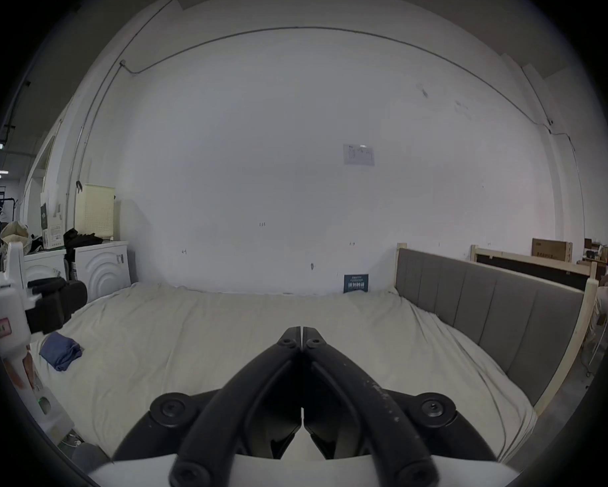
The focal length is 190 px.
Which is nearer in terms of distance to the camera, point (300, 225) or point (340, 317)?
point (340, 317)

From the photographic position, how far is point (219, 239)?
4.091ft

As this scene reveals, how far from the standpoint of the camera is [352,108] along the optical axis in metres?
1.182

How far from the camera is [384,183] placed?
3.998 feet

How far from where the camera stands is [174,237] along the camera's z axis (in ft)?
4.100

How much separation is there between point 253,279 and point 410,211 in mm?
1228

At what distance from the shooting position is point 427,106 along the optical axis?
1159 mm

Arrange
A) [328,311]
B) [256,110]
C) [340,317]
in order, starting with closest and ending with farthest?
[340,317]
[328,311]
[256,110]

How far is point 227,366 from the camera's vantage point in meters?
0.464

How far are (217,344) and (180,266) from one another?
0.967 m

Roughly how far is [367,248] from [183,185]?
1449 millimetres

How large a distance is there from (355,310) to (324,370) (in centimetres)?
90.7

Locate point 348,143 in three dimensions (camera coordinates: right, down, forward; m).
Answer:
(0.316, -0.717, 1.203)

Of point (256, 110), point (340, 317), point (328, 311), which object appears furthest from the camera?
point (256, 110)

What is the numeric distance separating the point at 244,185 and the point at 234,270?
58.8 cm

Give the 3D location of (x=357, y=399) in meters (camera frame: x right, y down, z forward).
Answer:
(0.018, 0.051, 0.047)

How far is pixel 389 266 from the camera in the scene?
1.249m

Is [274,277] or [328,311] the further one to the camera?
[274,277]

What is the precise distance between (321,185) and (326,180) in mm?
53

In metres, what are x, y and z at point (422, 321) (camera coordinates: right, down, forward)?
(0.498, 0.328, 0.648)

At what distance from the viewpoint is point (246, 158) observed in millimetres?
1214

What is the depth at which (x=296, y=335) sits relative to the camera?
0.097 meters
